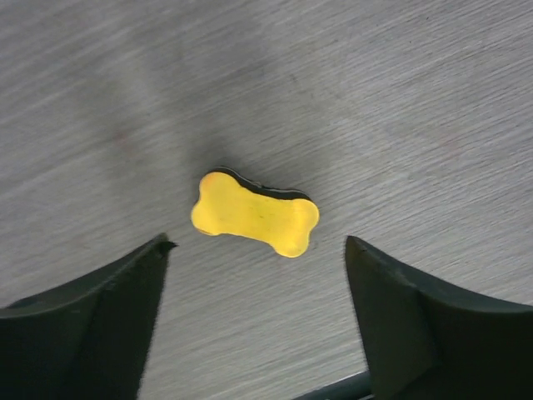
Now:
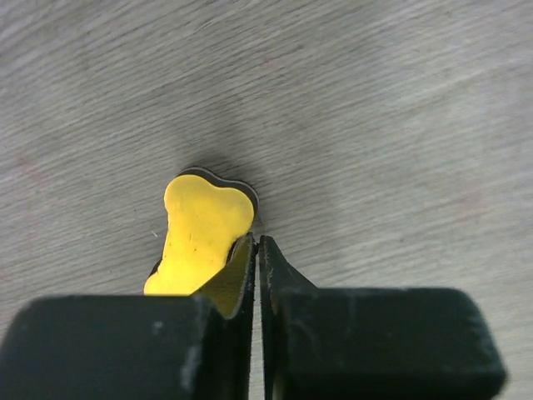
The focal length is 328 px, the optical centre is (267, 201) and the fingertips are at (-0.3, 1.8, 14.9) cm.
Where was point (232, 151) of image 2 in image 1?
[280, 120]
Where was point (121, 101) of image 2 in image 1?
[205, 82]
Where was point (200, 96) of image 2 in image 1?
[266, 77]
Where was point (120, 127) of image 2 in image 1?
[202, 102]
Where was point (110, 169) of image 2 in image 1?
[192, 137]
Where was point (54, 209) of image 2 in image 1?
[139, 175]
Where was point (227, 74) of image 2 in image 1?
[286, 60]
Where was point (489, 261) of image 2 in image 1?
[468, 188]
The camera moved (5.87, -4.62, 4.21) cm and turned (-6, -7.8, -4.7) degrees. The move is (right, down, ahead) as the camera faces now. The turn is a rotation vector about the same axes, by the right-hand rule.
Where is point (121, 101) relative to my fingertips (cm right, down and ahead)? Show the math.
Same point in image 1: (205, 82)
Lens distortion: small
Corrected for the turn = (205, 82) rotated by (6, 7.8, 4.7) degrees = (260, 40)
Parallax in x = 260 - 121 = 139 px
Pixels from centre = 260 - 267 = -7 px
Depth = (focal length * move right - pixels from centre * move ahead) / parallax = (328 * 5.87 - (-7) * 4.21) / 139 = (1925.36 - (-29.47)) / 139 = 1954.83 / 139 = 14.1 cm
Right of the camera = (x - centre x) * depth / focal length = (121 - 267) * 14.1 / 328 = -6.3 cm
Down from the camera = (y - centre y) * depth / focal length = (101 - 201) * 14.1 / 328 = -4.3 cm
Offset = (right, down, depth) - fingertips = (-6.3, -4.3, 14.1) - (-0.3, 1.8, 14.9) = (-6.0, -6.1, -0.8) cm
If I closed now, would that point be between the fingertips? no
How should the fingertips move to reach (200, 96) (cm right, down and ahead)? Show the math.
Same point in image 1: (266, 77)
Lens distortion: small
Corrected for the turn = (266, 77) rotated by (6, 7.8, 4.7) degrees = (324, 37)
Parallax in x = 324 - 200 = 124 px
Pixels from centre = 324 - 267 = 57 px
Depth = (focal length * move right - pixels from centre * move ahead) / parallax = (328 * 5.87 - 57 * 4.21) / 124 = (1925.36 - 239.97) / 124 = 1685.39 / 124 = 13.6 cm
Right of the camera = (x - centre x) * depth / focal length = (200 - 267) * 13.6 / 328 = -2.8 cm
Down from the camera = (y - centre y) * depth / focal length = (96 - 201) * 13.6 / 328 = -4.4 cm
Offset = (right, down, depth) - fingertips = (-2.8, -4.4, 13.6) - (-0.3, 1.8, 14.9) = (-2.5, -6.2, -1.3) cm
If I closed now, would that point be between the fingertips? no
